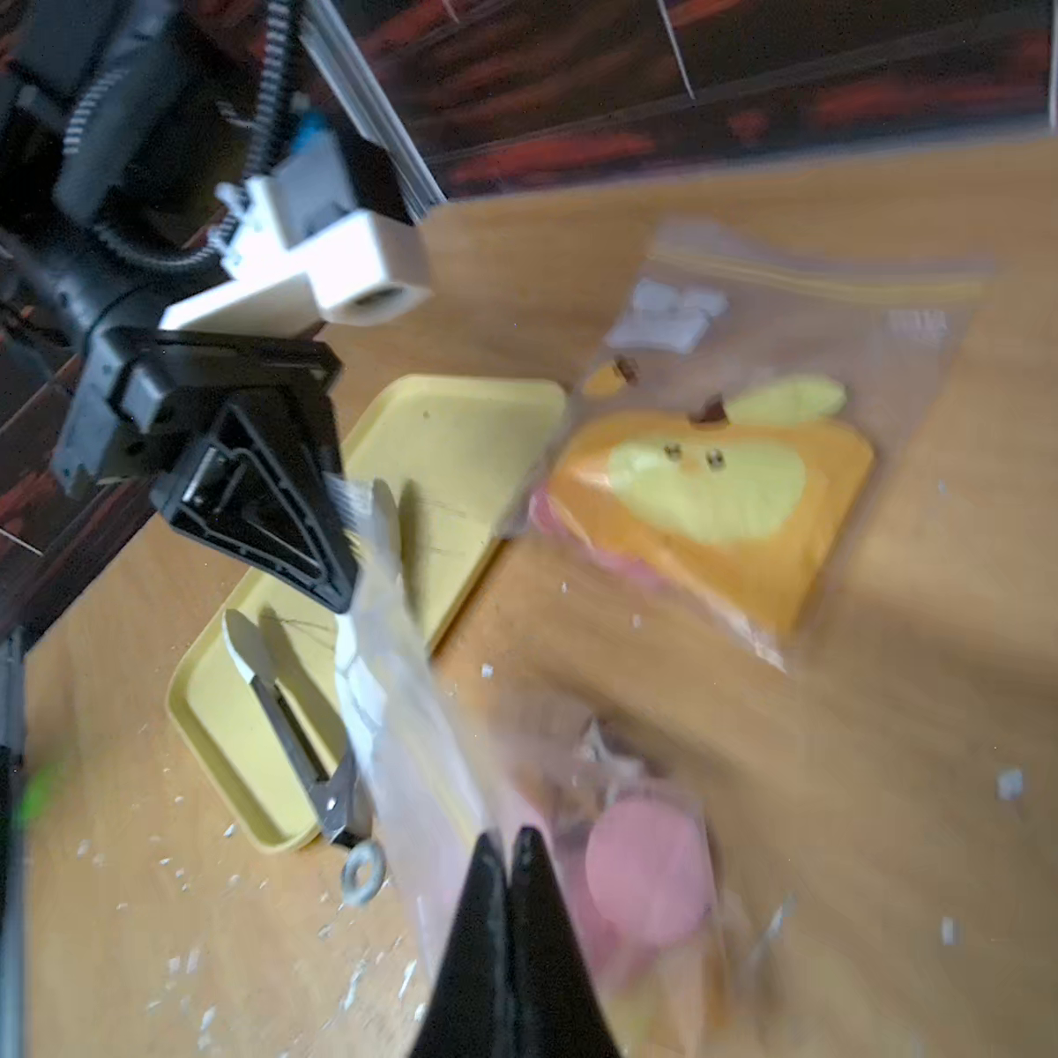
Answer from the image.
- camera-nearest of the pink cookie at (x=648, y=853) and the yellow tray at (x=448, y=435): The pink cookie.
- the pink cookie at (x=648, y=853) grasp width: 45 millimetres.
